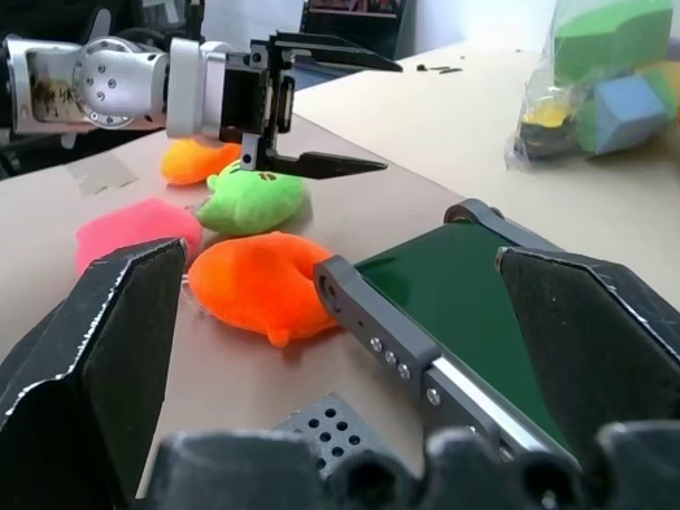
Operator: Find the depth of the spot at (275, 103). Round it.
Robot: 13 in
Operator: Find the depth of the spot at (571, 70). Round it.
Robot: 18 in
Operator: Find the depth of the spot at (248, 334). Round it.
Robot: 13 in
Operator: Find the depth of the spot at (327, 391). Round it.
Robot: 12 in
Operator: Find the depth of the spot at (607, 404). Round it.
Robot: 3 in
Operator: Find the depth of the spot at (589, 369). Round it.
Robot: 3 in
